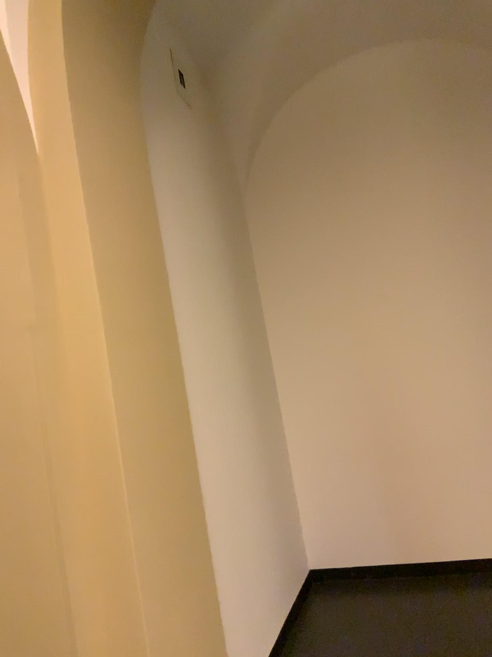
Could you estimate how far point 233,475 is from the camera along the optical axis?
9.47ft

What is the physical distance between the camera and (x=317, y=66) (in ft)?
13.5

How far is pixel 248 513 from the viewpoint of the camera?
9.88 ft

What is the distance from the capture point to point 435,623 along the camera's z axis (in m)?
3.08

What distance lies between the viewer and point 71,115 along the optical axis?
176 cm

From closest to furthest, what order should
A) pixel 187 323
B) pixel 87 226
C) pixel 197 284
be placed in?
pixel 87 226
pixel 187 323
pixel 197 284

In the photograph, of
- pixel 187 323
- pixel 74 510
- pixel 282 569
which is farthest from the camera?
pixel 282 569

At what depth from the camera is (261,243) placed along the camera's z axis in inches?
165

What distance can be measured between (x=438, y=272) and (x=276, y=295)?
116cm

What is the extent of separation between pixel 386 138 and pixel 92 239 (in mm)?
2920

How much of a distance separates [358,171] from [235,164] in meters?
0.91

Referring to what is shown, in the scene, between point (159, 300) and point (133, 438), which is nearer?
point (133, 438)

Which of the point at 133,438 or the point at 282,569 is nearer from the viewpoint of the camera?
the point at 133,438

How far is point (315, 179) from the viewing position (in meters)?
4.12

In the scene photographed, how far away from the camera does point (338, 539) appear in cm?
390

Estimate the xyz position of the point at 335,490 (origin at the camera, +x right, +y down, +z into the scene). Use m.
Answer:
(0.65, 1.21, 3.94)

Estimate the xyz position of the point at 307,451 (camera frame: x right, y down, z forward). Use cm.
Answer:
(46, 95, 400)

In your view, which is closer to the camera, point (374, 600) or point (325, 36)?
point (374, 600)

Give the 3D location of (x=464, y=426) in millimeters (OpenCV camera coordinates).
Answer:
(1479, 706, 3707)

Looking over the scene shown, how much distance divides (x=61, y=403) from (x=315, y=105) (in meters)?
3.33

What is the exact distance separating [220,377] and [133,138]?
1367mm

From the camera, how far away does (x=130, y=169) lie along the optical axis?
2.09 meters

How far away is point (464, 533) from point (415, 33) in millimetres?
3480
